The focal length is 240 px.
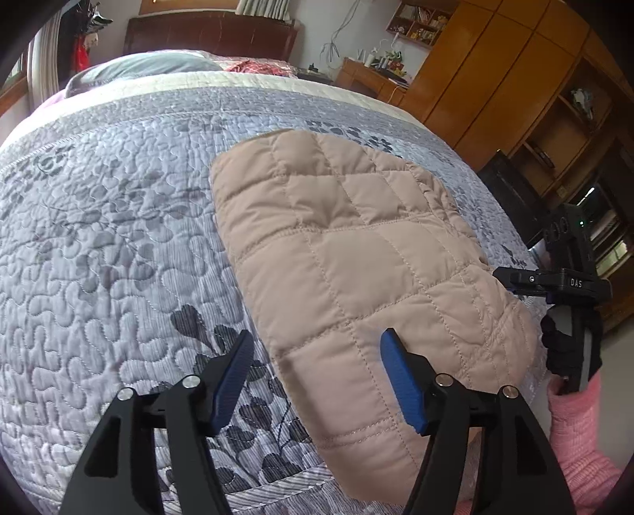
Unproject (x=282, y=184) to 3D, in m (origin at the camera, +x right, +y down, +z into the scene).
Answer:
(-0.025, -0.063, 0.170)

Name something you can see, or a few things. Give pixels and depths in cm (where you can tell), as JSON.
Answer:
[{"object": "bed", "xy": [119, 222], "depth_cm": 16.7}, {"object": "red patterned cloth", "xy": [258, 65], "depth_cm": 114.3}, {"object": "folded tan quilted jacket", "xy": [357, 258], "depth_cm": 14.8}, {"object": "grey-blue pillow", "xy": [147, 69]}]

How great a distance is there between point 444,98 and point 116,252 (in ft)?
6.915

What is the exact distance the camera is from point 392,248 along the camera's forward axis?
15.8 centimetres

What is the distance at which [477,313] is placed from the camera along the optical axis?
0.450 ft

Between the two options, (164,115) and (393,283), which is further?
(164,115)

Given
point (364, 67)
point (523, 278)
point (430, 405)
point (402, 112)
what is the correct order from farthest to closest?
point (364, 67)
point (402, 112)
point (523, 278)
point (430, 405)

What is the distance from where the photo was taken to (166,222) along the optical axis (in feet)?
0.612

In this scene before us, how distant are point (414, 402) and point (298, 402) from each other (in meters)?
0.073

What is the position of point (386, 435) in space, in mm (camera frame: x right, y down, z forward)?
(36, 86, 102)

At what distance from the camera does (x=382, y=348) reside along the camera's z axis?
11.4 centimetres

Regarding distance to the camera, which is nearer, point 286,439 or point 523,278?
point 286,439

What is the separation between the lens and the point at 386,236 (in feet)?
0.540

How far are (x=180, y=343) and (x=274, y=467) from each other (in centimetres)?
10.8

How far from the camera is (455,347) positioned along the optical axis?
0.408ft

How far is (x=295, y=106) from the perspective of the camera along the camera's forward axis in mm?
411

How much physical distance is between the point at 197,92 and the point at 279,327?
492 millimetres

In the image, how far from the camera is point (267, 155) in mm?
179
